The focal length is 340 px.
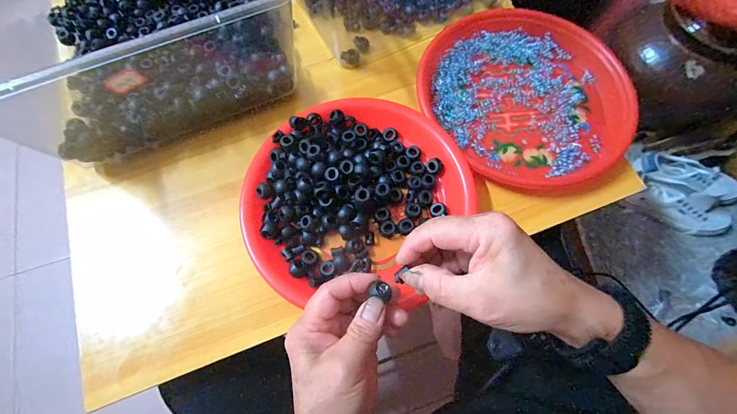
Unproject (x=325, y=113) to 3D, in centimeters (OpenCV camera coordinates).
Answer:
(-4.7, -10.2, 36.8)

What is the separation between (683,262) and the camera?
0.794 metres

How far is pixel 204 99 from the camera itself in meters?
0.353

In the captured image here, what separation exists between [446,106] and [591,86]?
188mm

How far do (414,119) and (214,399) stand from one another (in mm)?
353

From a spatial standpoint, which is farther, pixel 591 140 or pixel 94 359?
pixel 591 140

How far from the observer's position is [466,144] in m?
0.387

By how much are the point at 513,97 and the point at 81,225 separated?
0.504m

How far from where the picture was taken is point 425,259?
10.02 inches

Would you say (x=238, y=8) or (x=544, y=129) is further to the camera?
(x=544, y=129)

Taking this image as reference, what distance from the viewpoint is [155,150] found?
397 mm

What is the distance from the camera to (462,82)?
0.414 m

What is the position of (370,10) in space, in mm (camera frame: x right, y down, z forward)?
(2, -260, 448)

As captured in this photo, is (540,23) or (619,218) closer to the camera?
(540,23)

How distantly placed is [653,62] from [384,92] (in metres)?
0.687

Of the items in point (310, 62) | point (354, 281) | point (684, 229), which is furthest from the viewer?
point (684, 229)

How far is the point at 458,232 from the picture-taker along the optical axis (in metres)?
0.214

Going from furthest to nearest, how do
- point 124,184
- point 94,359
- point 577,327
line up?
point 124,184
point 94,359
point 577,327

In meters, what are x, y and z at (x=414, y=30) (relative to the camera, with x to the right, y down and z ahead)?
(0.060, -0.232, 0.446)

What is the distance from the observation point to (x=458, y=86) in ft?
1.348

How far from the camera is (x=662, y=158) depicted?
813mm

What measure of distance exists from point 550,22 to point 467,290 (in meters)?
0.404

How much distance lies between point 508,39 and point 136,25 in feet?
1.586
